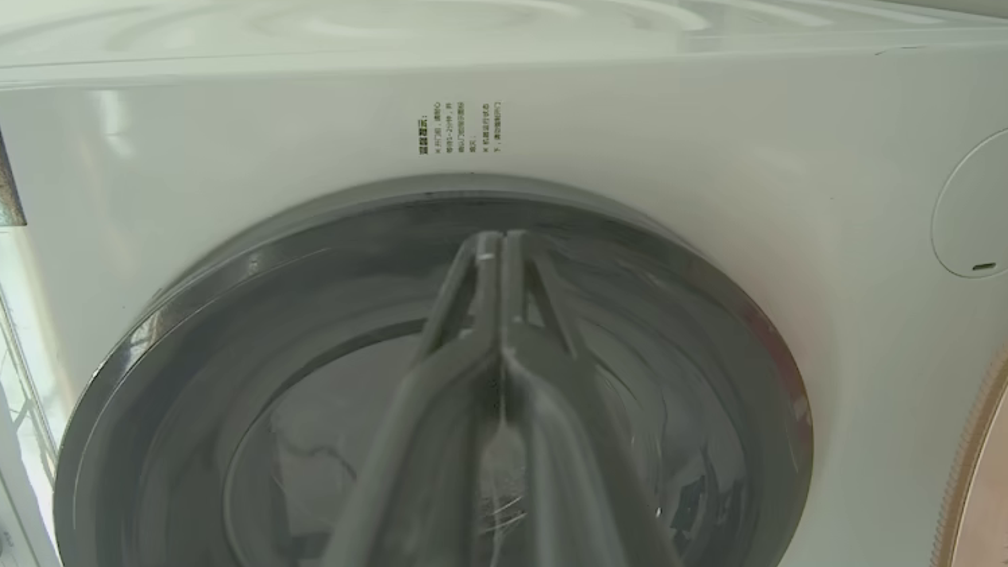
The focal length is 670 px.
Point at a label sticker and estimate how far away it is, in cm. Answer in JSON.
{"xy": [459, 125], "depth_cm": 36.0}
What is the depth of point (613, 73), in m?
0.364
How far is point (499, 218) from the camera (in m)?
0.358
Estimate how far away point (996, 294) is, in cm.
46.6
